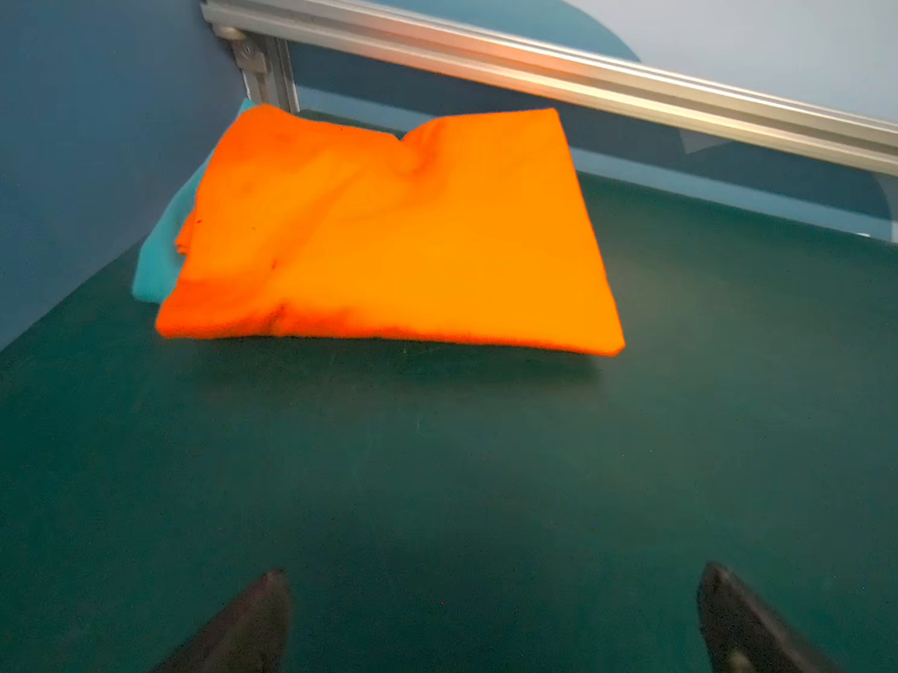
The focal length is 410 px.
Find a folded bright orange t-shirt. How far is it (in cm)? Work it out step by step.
Pixel: (393, 237)
Endpoints: (188, 215), (593, 233)
Size in the image = √((593 - 188)² + (233 - 215)²) = 405 px
True size ≈ 20.6 cm
Distance = focal length · true size / size in the image = 410 · 20.6 / 405 = 20.9 cm
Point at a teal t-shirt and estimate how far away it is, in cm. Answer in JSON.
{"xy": [165, 250], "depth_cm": 20.6}
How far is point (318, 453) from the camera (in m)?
0.177
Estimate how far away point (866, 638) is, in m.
0.162
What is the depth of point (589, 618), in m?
0.153
